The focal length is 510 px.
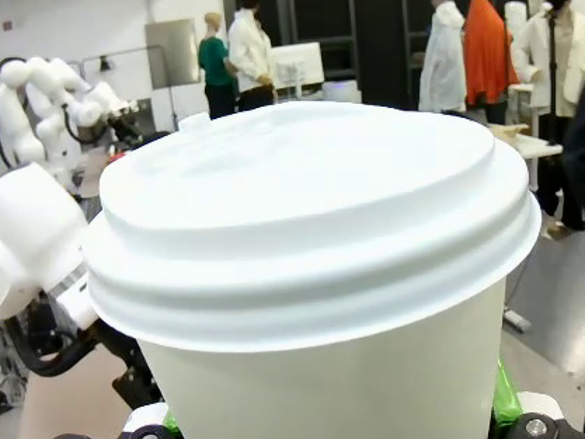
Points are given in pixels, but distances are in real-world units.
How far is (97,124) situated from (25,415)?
171.0 centimetres

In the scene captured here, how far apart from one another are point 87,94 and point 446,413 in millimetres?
2338

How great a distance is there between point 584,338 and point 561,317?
0.691ft

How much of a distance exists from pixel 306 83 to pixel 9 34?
371.5 cm

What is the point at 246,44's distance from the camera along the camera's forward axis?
4.11m

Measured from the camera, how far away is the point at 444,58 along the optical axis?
3.48 metres

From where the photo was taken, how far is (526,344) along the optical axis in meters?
2.12

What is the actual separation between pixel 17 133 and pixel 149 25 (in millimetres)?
4474

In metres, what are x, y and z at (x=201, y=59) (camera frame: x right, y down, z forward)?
(-0.870, -1.503, 4.631)

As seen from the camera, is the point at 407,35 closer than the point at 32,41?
No

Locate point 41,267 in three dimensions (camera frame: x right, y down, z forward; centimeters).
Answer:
(-25.5, 4.7, 47.6)

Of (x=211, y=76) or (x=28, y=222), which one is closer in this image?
(x=28, y=222)

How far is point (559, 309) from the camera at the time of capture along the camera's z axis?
7.645 feet

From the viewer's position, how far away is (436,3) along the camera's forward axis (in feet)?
11.42

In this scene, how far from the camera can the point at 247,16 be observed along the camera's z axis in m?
4.10

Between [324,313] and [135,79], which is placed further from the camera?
[135,79]

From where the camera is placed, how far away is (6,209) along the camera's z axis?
0.46 m

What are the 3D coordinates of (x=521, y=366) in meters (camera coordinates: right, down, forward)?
(0.973, 0.632, 1.981)

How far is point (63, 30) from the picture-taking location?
551.8 cm

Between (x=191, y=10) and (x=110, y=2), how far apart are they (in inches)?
40.34

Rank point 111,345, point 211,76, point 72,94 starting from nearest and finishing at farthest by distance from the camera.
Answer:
point 111,345, point 72,94, point 211,76

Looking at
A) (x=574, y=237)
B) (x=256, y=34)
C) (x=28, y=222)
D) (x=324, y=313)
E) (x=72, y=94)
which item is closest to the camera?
(x=324, y=313)

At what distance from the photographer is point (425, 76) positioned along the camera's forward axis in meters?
3.64
